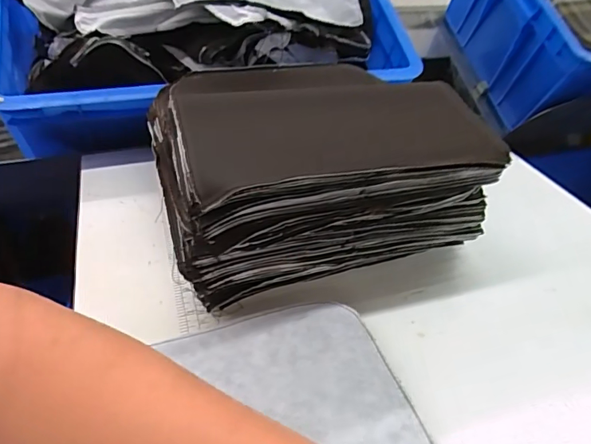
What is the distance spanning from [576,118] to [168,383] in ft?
2.89

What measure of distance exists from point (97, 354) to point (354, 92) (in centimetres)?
30.7

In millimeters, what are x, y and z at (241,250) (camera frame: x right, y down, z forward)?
(-39, 21, 327)

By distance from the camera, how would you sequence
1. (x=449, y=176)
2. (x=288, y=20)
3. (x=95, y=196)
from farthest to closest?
(x=288, y=20), (x=95, y=196), (x=449, y=176)

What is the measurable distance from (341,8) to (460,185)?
34.9 cm

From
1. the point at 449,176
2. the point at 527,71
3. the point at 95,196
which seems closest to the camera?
the point at 449,176

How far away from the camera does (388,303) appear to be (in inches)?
15.18

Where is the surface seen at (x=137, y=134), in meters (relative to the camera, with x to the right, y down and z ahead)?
(-0.192, -0.106, 0.553)

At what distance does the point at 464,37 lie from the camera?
0.95m

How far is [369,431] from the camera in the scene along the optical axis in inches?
11.01

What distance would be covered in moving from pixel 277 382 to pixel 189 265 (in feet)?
0.34

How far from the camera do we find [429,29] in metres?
1.00

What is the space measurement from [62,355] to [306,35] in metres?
0.51

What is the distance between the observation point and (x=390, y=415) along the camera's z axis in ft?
0.95

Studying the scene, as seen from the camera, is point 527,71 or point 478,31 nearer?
point 527,71

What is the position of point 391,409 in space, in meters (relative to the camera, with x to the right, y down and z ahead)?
(0.062, 0.120, 0.291)

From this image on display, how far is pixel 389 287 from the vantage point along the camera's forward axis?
0.40 m

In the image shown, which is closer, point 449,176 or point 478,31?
point 449,176

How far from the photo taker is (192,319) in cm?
36.3

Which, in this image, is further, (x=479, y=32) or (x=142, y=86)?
(x=479, y=32)

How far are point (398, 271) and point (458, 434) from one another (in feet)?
0.49

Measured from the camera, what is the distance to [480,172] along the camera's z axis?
0.36 metres

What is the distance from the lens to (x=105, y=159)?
54.8 centimetres
